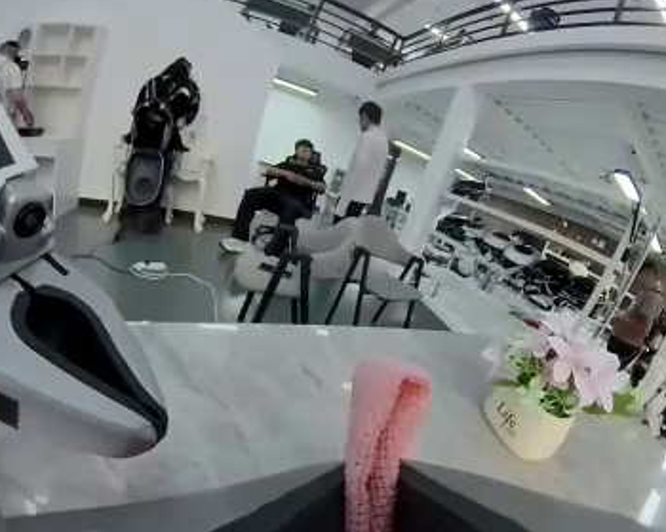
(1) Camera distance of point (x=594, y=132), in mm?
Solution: The depth is 2382 mm.
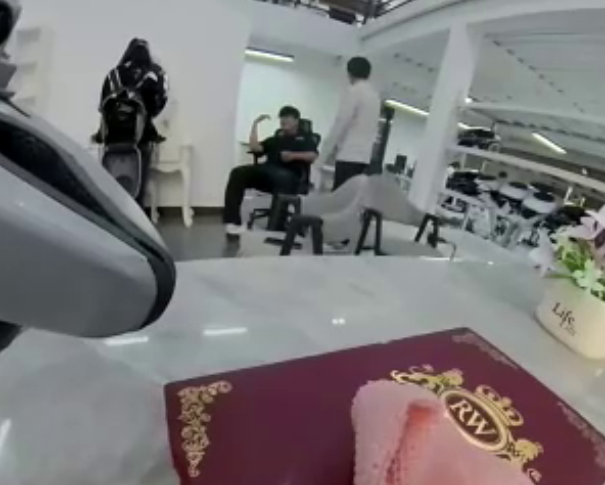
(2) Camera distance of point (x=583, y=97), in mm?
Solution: The depth is 3074 mm.
